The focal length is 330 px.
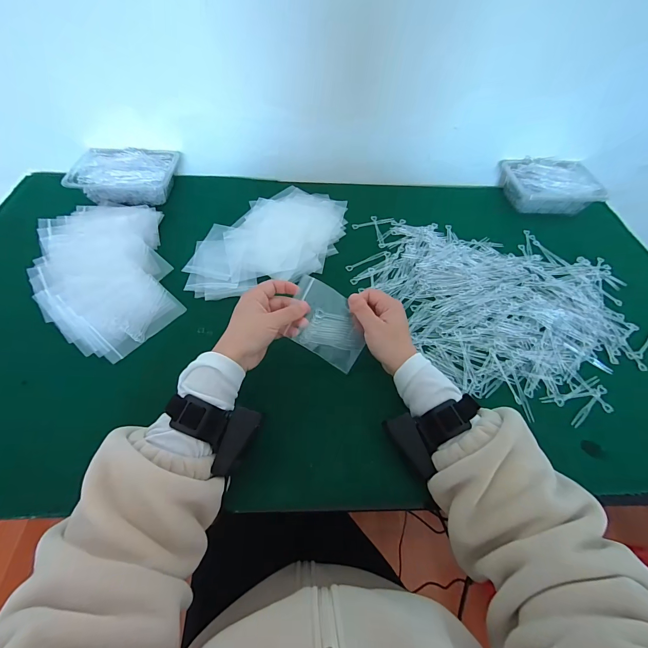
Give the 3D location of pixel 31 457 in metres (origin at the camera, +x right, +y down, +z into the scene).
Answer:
(-0.505, 0.231, 0.562)

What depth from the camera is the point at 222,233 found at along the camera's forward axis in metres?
0.57

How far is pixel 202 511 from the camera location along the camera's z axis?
0.31m

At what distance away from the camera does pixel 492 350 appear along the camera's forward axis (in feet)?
1.53

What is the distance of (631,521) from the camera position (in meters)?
0.98

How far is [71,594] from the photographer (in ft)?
0.76

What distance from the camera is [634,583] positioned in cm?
24.4

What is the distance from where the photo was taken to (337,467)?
496mm

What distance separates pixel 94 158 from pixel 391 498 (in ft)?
2.52

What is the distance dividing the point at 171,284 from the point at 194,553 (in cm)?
35.8

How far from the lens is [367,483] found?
18.91 inches

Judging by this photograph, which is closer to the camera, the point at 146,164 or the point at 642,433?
the point at 642,433

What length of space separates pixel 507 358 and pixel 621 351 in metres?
0.18

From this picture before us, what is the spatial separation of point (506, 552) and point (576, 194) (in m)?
0.63

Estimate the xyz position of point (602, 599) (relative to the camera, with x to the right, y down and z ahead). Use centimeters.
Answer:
(21.6, 21.3, 25.2)

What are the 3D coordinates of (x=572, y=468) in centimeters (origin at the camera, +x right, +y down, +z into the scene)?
(29.3, 16.9, 38.3)

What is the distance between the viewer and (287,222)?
22.64 inches

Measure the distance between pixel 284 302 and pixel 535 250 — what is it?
0.49 m

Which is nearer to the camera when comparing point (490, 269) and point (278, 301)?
point (278, 301)

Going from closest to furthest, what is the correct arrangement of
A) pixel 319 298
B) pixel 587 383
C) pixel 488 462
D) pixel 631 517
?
1. pixel 488 462
2. pixel 319 298
3. pixel 587 383
4. pixel 631 517

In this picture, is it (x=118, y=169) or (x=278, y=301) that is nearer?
(x=278, y=301)

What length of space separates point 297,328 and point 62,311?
327 millimetres

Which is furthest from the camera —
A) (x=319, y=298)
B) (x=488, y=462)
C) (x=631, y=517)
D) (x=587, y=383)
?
(x=631, y=517)
